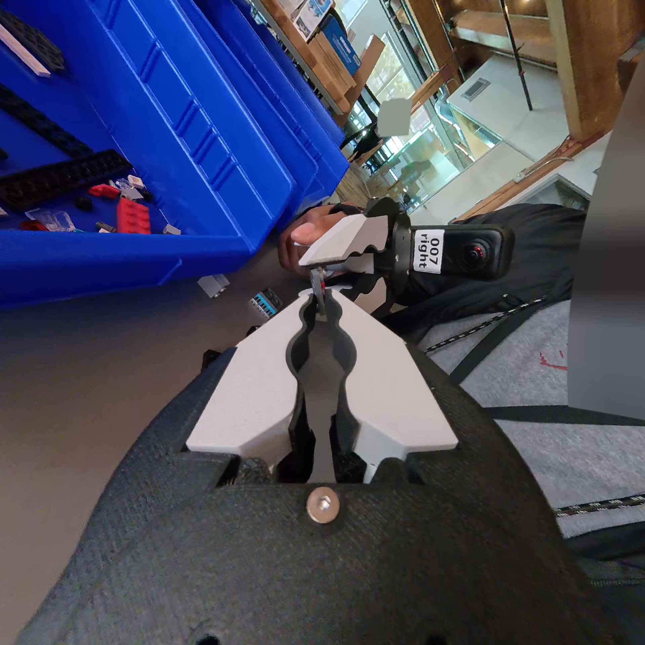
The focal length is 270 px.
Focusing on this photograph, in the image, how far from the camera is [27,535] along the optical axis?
3.74 inches

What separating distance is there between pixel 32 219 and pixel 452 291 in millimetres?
408

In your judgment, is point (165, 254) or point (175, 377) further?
point (175, 377)

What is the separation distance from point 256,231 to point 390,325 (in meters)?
0.295

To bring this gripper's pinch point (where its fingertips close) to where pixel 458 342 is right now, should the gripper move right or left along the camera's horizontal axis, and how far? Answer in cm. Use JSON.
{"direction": "right", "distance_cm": 16.8}

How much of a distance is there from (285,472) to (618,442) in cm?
26.6

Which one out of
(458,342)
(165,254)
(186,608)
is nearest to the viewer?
(186,608)

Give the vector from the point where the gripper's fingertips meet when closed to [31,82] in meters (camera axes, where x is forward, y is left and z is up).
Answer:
(0.032, 0.199, 0.148)

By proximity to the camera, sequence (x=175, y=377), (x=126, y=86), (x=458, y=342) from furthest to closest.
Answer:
(x=458, y=342), (x=126, y=86), (x=175, y=377)

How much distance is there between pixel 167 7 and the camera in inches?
6.96

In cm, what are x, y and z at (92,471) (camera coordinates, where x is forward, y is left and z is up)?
(11.5, 9.8, -6.3)

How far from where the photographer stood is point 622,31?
8.524ft

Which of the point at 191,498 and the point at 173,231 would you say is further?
the point at 173,231

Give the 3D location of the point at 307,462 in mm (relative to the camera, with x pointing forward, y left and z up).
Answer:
(199, 11, -103)

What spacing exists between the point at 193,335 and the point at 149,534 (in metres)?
0.152

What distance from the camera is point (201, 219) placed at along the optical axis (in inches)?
7.94

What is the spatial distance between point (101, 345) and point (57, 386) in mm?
26

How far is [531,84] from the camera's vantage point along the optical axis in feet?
13.285

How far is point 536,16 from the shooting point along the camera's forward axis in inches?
140.81

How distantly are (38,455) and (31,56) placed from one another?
26.6 centimetres

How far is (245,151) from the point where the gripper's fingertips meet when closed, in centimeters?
11.4

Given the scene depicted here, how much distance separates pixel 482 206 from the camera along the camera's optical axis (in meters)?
3.926

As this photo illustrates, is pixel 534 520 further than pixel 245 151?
No

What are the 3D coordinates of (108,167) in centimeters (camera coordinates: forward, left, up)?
(19.3, 15.2, 11.0)

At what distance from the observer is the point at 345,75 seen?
1201 millimetres

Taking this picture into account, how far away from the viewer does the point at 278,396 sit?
0.251ft

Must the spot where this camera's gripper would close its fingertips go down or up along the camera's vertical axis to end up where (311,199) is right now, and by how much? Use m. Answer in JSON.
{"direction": "up", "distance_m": 0.147}
